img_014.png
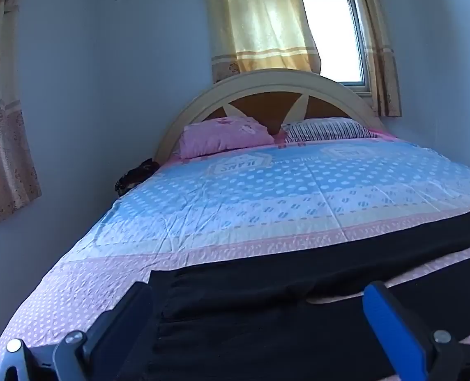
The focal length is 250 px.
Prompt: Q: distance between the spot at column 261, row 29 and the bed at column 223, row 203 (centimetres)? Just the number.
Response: 162.8

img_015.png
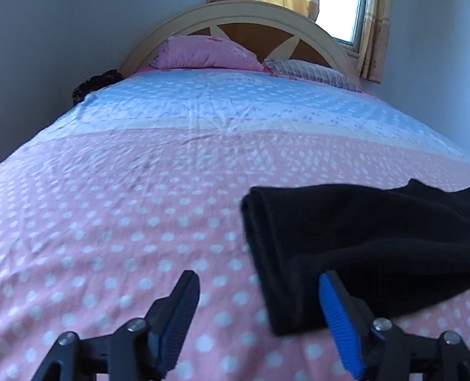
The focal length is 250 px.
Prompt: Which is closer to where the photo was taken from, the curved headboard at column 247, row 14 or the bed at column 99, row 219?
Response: bed

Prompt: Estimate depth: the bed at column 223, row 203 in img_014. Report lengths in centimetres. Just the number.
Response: 78.1

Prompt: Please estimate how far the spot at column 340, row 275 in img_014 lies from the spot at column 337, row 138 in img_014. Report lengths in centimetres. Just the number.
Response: 138.8

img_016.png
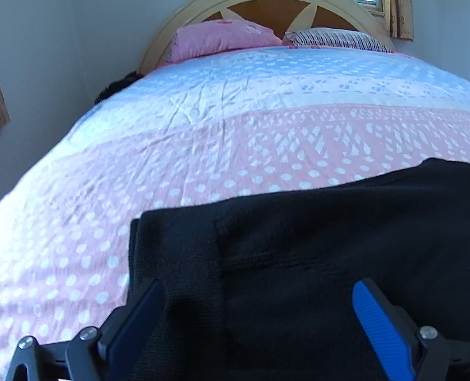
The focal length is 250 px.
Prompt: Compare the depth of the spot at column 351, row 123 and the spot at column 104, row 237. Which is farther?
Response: spot at column 351, row 123

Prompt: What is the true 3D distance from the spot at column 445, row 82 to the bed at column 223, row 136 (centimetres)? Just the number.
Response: 77.3

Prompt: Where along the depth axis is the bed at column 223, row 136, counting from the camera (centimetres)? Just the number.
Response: 29.6

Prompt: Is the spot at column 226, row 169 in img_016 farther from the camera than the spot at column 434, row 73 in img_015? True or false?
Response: false

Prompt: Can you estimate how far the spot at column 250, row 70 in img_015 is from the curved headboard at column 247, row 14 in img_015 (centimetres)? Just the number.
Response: 59.3

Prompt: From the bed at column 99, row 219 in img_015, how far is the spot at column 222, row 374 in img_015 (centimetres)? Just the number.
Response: 15.5

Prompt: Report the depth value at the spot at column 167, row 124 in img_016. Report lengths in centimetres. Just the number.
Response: 37.0

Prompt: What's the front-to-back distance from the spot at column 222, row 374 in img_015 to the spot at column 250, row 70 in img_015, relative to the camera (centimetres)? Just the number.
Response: 123.6

